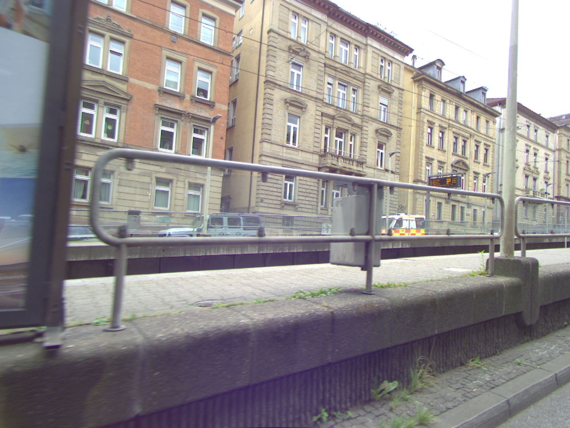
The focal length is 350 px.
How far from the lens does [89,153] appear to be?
1705 millimetres

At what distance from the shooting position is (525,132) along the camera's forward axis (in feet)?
157

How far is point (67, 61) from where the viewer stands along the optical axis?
158 centimetres

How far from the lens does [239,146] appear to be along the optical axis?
2654 cm

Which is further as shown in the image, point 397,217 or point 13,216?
point 397,217

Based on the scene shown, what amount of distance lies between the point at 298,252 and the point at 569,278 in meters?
8.95

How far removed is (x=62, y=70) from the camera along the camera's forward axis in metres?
1.61

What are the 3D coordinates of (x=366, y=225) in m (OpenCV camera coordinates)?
(0.66, 0.09, 2.87)

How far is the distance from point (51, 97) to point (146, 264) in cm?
907

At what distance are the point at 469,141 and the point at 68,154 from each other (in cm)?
4393

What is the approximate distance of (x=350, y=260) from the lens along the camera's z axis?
2.80m

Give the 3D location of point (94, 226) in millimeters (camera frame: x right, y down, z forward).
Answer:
(-949, 59, 1728)

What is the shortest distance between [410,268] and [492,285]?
0.98 m

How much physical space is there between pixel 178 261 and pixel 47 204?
30.4 ft

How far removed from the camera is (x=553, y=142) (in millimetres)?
54278

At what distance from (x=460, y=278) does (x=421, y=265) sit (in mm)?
1002

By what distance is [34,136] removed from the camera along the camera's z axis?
1.53m

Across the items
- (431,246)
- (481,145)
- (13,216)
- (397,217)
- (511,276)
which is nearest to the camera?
(13,216)

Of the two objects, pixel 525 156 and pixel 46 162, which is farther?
pixel 525 156

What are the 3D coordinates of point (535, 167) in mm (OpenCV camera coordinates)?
(34805, -6162, 49370)

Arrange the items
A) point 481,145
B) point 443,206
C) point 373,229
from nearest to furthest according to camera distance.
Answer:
point 373,229
point 443,206
point 481,145

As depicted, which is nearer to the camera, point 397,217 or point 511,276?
point 511,276

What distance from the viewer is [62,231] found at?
63.9 inches
